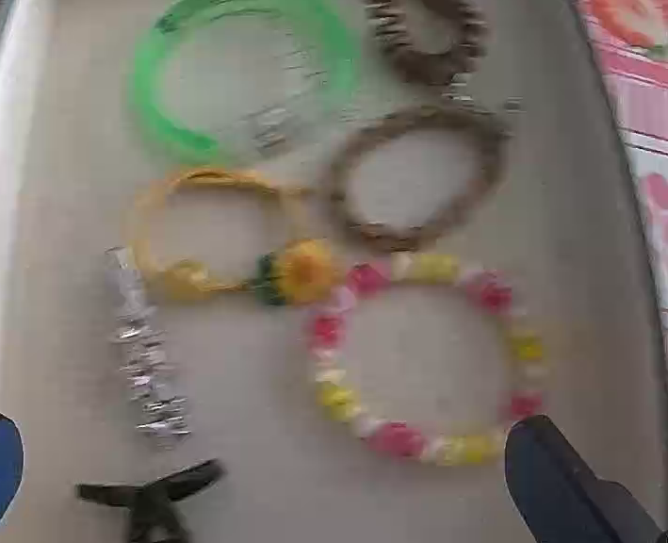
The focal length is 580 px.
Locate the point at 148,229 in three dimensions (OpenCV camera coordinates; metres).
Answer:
(-0.060, -0.014, 0.183)

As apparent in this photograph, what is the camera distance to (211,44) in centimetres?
20.3

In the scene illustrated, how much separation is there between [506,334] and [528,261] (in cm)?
2.5

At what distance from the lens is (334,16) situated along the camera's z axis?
7.63 inches

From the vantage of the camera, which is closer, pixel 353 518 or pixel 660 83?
pixel 353 518

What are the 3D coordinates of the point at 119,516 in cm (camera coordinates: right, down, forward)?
(-6.4, 7.6, 16.0)

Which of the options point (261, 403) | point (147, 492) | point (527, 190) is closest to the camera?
point (147, 492)

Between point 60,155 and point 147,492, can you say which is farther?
point 60,155

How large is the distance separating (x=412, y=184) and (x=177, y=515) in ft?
0.418

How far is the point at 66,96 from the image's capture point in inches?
7.92

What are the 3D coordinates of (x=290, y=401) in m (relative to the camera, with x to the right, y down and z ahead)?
(-0.012, 0.038, 0.169)

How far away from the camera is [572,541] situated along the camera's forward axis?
8.0cm

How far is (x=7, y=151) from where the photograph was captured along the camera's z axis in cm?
18.3

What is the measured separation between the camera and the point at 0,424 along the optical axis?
0.297 ft

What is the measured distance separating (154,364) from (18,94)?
0.117 m

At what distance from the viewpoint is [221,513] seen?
16.0cm

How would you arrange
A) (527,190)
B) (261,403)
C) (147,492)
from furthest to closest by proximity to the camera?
(527,190) > (261,403) > (147,492)

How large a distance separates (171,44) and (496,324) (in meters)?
0.152

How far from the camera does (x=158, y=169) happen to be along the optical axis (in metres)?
0.191

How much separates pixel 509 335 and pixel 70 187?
157 millimetres

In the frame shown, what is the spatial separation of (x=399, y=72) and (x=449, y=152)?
0.035 meters

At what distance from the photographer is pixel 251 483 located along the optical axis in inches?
6.40

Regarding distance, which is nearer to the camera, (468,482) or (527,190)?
(468,482)
